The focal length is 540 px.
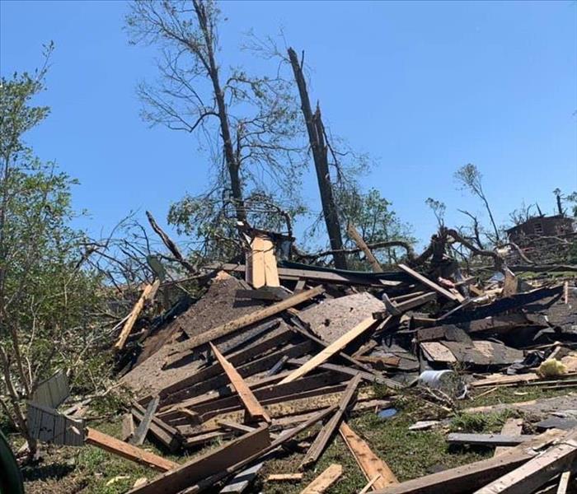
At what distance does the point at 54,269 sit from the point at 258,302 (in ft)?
14.5

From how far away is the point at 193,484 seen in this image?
401 cm

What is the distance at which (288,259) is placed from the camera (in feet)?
38.8

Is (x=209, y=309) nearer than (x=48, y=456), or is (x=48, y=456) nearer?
(x=48, y=456)

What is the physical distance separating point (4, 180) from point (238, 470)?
3.46 meters

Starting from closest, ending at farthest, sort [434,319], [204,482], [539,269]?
[204,482]
[434,319]
[539,269]

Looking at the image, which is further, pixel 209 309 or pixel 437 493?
pixel 209 309

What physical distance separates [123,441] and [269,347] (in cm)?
286

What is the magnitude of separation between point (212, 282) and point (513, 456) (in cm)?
766

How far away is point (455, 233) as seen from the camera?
10.3 meters

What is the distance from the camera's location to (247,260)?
1112 cm

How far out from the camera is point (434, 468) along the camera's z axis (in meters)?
4.00

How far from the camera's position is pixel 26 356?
5305 millimetres

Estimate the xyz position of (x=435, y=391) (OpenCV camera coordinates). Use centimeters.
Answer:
(153, 150, 559)

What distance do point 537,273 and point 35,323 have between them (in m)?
12.8

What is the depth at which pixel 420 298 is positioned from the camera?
29.5 ft

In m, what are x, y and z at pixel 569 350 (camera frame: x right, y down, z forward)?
(3.86, 1.42, 7.40)

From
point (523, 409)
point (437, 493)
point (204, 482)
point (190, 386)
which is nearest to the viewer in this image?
point (437, 493)

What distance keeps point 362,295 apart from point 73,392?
16.0 ft

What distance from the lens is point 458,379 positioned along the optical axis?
6148 mm

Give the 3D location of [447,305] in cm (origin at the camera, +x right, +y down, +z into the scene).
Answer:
(277, 103, 938)

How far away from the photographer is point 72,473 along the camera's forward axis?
4.83m

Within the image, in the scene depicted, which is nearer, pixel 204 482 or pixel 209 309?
pixel 204 482
